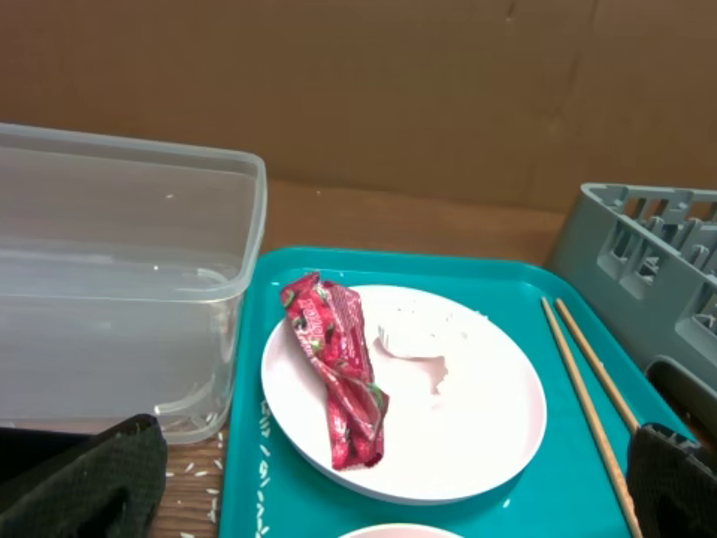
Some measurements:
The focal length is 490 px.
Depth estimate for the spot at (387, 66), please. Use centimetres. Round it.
About 54 centimetres from the camera.
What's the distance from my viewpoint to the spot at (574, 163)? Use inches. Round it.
Its depth is about 24 inches.
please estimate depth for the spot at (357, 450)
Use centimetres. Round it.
That's 27 centimetres.
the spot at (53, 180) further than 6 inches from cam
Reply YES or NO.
YES
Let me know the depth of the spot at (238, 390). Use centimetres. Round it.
Maybe 30 centimetres.
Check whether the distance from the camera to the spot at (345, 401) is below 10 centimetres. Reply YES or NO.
NO
